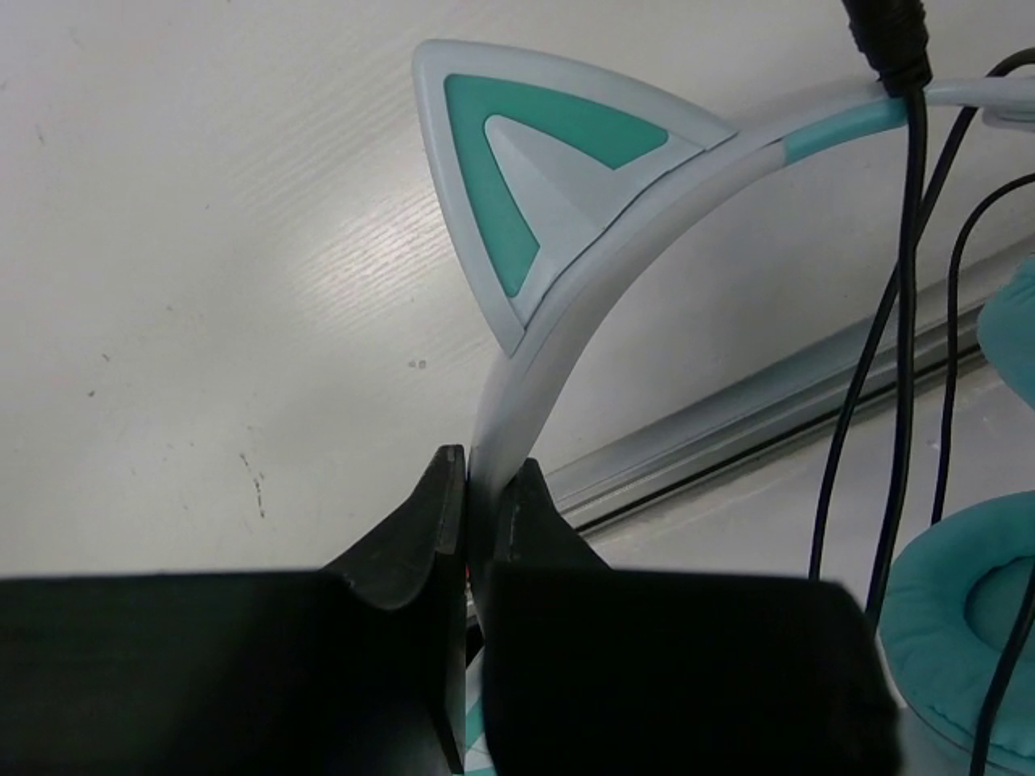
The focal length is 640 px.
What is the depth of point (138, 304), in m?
0.325
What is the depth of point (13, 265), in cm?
32.6
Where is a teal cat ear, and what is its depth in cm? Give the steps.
Location: (544, 144)
Edge pixels: (425, 43), (606, 226)
Apparent size = sqrt((606 - 425)^2 + (226 - 43)^2) = 257 px
Physical size: about 4.0 cm
Depth = focal length * physical size / apparent size = 640 * 4.0 / 257 = 10.0 cm
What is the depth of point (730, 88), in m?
0.258
